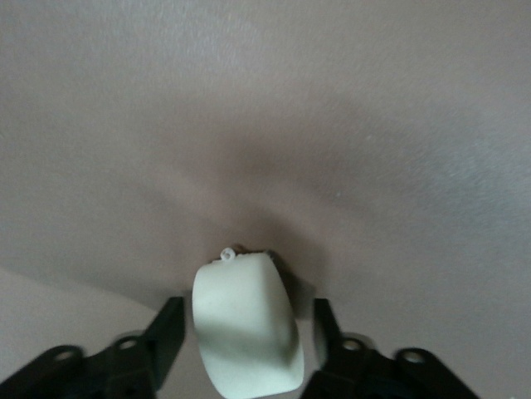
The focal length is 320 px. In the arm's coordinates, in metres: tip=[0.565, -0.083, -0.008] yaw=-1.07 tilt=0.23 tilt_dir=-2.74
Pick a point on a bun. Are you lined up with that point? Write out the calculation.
Bun: pixel (245, 333)
Going straight down, the gripper lands at: (248, 323)
Error right in the image ≈ 0.003 m
Error up in the image ≈ 0.028 m, ignoring height (the point only appears below the landing spot because of the viewpoint)
Image right, in the arm's axes = (cos(yaw), sin(yaw)) = (cos(-1.07), sin(-1.07)) = (0.480, -0.877)
Image up, in the arm's axes = (-sin(yaw), cos(yaw)) = (0.877, 0.480)
Move = error right · image right + error up · image up = 0.003 · (0.480, -0.877) + 0.028 · (0.877, 0.480) = (0.026, 0.011) m
Target = tip + move = (0.565, -0.083) + (0.026, 0.011) = (0.591, -0.072) m
Length of the move = √(0.026² + 0.011²) = 0.028 m
Lined up (within 0.02 m)? 0.028 ≥ 0.02, so no
